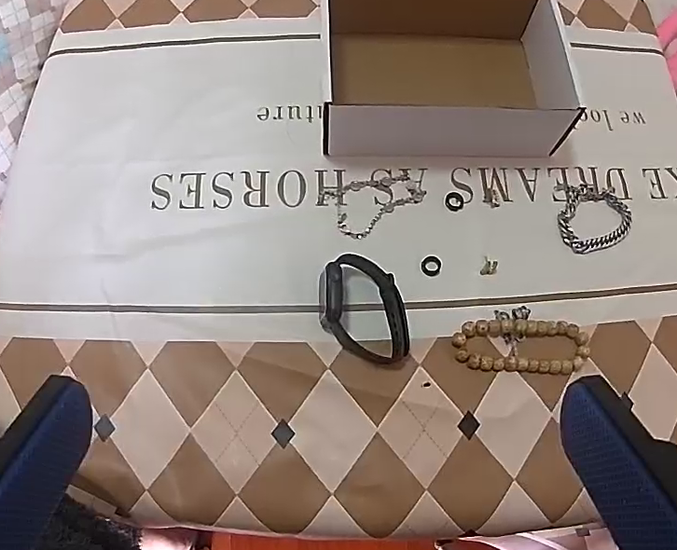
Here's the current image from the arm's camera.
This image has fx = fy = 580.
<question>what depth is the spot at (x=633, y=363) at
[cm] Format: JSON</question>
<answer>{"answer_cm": 37.8}</answer>
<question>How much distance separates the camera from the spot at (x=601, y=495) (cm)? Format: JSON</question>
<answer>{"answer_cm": 9.4}</answer>
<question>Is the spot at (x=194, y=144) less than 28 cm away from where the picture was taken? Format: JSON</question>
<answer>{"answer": false}</answer>
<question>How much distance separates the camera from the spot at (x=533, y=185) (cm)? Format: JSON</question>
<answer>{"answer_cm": 41.3}</answer>
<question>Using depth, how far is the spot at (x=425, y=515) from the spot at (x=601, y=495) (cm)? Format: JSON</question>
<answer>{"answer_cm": 27.8}</answer>
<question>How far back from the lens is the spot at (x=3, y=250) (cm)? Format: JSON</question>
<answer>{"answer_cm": 38.4}</answer>
